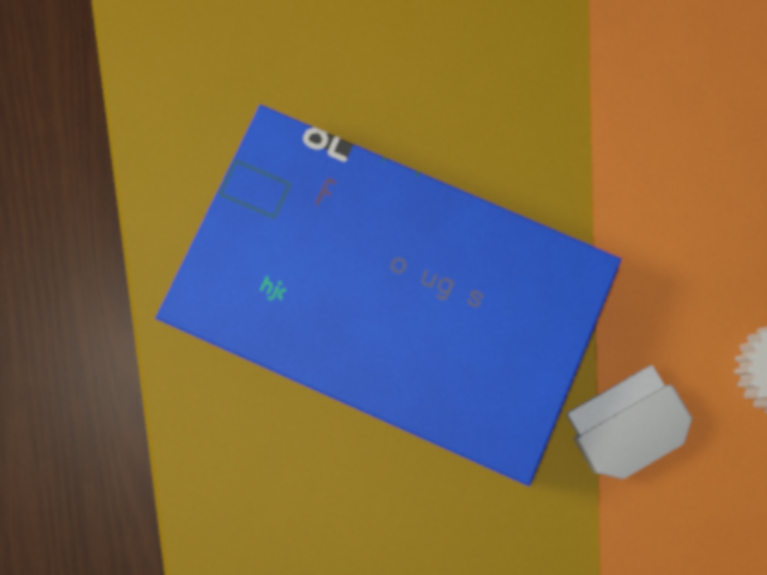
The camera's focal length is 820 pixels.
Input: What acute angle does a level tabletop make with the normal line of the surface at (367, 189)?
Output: 90°
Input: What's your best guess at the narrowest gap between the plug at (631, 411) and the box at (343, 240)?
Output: 0.6 centimetres
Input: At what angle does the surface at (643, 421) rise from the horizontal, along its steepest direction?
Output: 0°
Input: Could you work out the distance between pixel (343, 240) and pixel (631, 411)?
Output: 11.4 centimetres
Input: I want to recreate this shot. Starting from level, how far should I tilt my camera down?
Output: 81°
